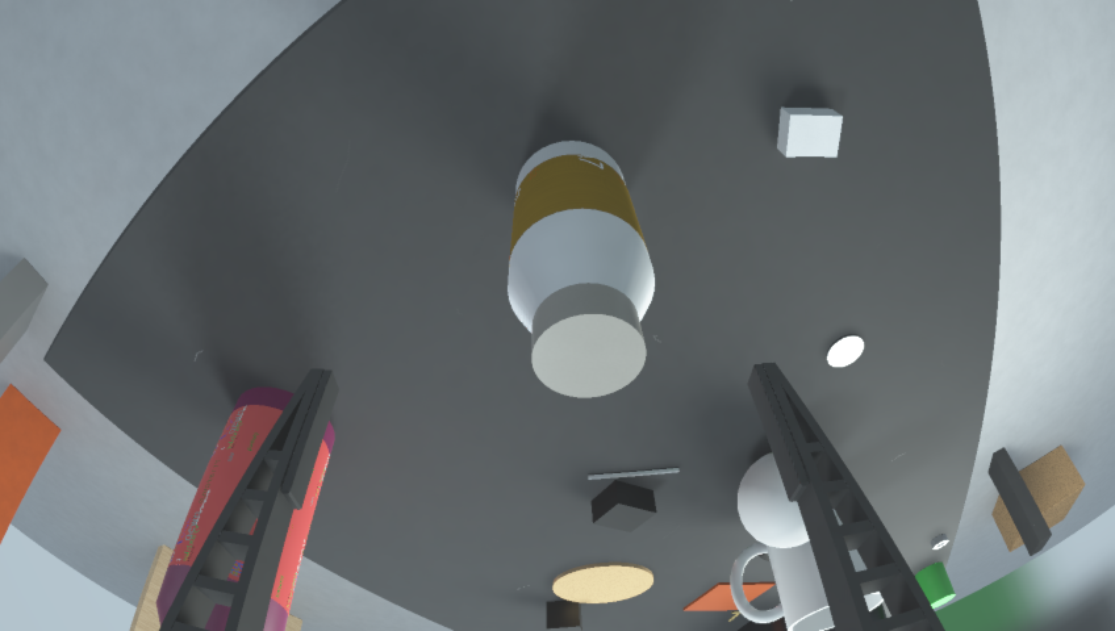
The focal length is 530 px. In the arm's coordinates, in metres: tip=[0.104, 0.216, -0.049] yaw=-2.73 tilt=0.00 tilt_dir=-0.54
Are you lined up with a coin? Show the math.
Coin: at (844, 350)
Where the gripper would land: (542, 349)
Error right in the image ≈ 0.173 m
Error up in the image ≈ -0.096 m
Image right, in the arm's axes = (cos(yaw), sin(yaw)) = (cos(-2.73), sin(-2.73)) = (-0.916, -0.400)
Image up, in the arm's axes = (-sin(yaw), cos(yaw)) = (0.400, -0.916)
Move = error right * image right + error up * image up = 0.173 * (-0.916, -0.400) + (-0.096) * (0.400, -0.916) = (-0.197, 0.019) m
Target = tip + move = (0.104, 0.216) + (-0.197, 0.019) = (-0.093, 0.235) m
Length of the move = sqrt((-0.197)^2 + 0.019^2) = 0.198 m
Lined up (within 0.02 m)? 0.198 >= 0.02, so no
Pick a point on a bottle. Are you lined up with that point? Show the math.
Bottle: at (579, 270)
Where the gripper would land: (542, 349)
Error right in the image ≈ 0.010 m
Error up in the image ≈ 0.013 m
Image right, in the arm's axes = (cos(yaw), sin(yaw)) = (cos(-2.73), sin(-2.73)) = (-0.916, -0.400)
Image up, in the arm's axes = (-sin(yaw), cos(yaw)) = (0.400, -0.916)
Move = error right * image right + error up * image up = 0.010 * (-0.916, -0.400) + 0.013 * (0.400, -0.916) = (-0.004, -0.016) m
Target = tip + move = (0.104, 0.216) + (-0.004, -0.016) = (0.100, 0.200) m
Length of the move = sqrt((-0.004)^2 + (-0.016)^2) = 0.016 m
Lined up (within 0.02 m)? 0.016 < 0.02, so yes
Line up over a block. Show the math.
Block: at (809, 132)
Where the gripper would land: (542, 349)
Error right in the image ≈ 0.107 m
Error up in the image ≈ 0.032 m
Image right, in the arm's axes = (cos(yaw), sin(yaw)) = (cos(-2.73), sin(-2.73)) = (-0.916, -0.400)
Image up, in the arm's axes = (-sin(yaw), cos(yaw)) = (0.400, -0.916)
Move = error right * image right + error up * image up = 0.107 * (-0.916, -0.400) + 0.032 * (0.400, -0.916) = (-0.085, -0.072) m
Target = tip + move = (0.104, 0.216) + (-0.085, -0.072) = (0.019, 0.144) m
Length of the move = sqrt((-0.085)^2 + (-0.072)^2) = 0.111 m
Lined up already (within 0.02 m)? 0.111 >= 0.02, so no
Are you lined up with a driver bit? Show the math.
Driver bit: at (633, 473)
Where the gripper would land: (542, 349)
Error right in the image ≈ 0.058 m
Error up in the image ≈ -0.202 m
Image right, in the arm's axes = (cos(yaw), sin(yaw)) = (cos(-2.73), sin(-2.73)) = (-0.916, -0.400)
Image up, in the arm's axes = (-sin(yaw), cos(yaw)) = (0.400, -0.916)
Move = error right * image right + error up * image up = 0.058 * (-0.916, -0.400) + (-0.202) * (0.400, -0.916) = (-0.134, 0.162) m
Target = tip + move = (0.104, 0.216) + (-0.134, 0.162) = (-0.030, 0.378) m
Length of the move = sqrt((-0.134)^2 + 0.162^2) = 0.210 m
Lined up (within 0.02 m)? 0.210 >= 0.02, so no
